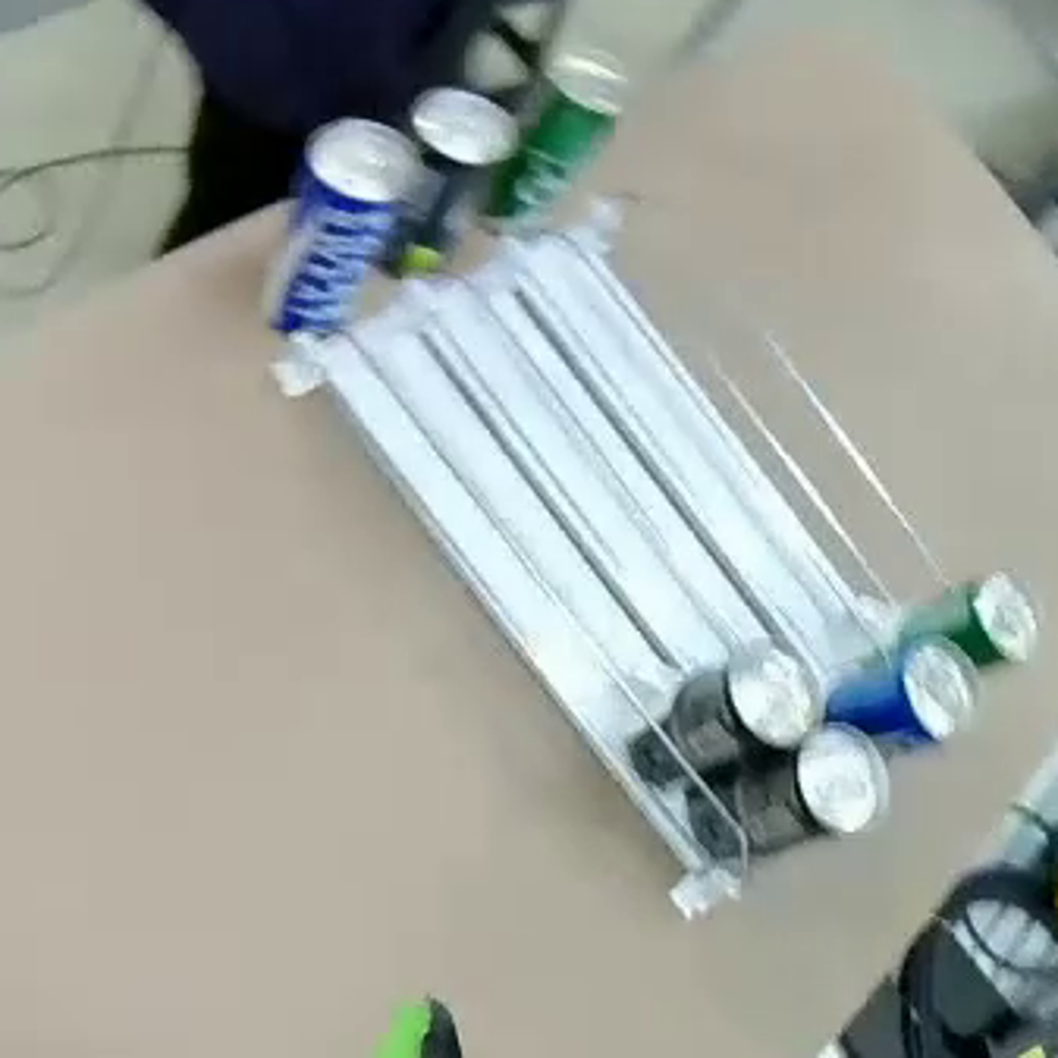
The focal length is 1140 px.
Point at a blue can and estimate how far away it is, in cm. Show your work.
Location: (912, 698)
Endpoints: (881, 660), (927, 742)
Apparent size = sqrt((927 - 881)^2 + (742 - 660)^2) = 94 px
Real size: about 4.8 cm
Depth = focal length * real size / apparent size = 1140 * 4.8 / 94 = 58.2 cm
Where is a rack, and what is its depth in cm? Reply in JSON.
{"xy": [582, 478], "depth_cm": 65.3}
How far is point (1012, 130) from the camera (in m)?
2.499
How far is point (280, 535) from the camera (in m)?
0.564
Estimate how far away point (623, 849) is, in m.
0.615
